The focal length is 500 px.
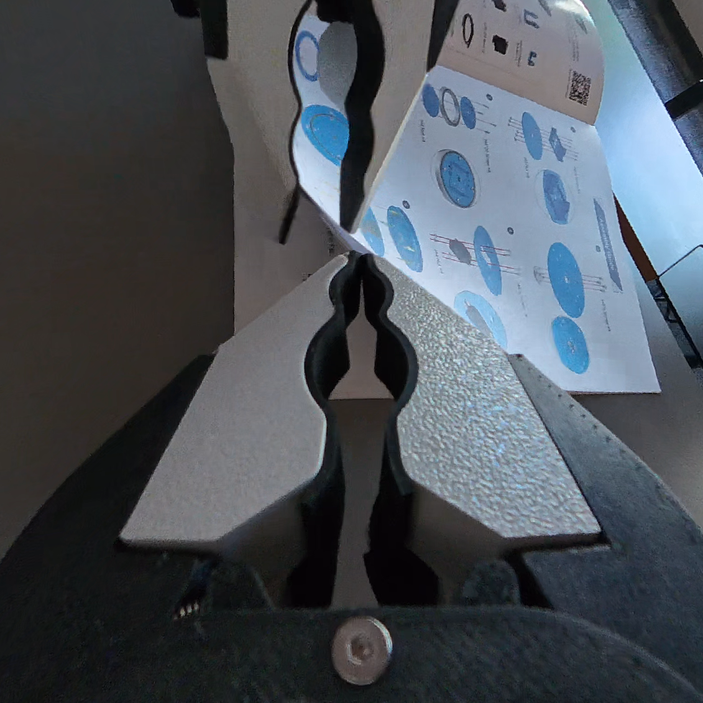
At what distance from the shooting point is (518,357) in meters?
0.094

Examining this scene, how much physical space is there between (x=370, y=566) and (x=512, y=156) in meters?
0.257

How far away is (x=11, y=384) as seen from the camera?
0.551 ft

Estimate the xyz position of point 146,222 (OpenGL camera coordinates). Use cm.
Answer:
(-8.1, 5.3, -19.7)

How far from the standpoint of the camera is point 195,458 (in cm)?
7.8

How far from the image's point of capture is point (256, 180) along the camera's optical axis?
16.4 cm

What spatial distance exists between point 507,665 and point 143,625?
0.039 m

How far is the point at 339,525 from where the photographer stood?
0.681 feet

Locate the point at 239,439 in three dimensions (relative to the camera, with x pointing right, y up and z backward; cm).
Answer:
(-1.7, -1.3, -8.1)

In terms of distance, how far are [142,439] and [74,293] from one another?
124 mm

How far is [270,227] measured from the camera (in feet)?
0.728

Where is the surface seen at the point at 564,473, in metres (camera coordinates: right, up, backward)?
(0.031, -0.017, -0.074)

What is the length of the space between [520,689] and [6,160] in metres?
0.215

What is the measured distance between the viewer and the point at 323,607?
200 mm

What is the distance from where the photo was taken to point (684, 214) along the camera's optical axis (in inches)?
16.18

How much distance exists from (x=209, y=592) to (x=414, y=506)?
2.8cm

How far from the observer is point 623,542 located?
2.57 inches
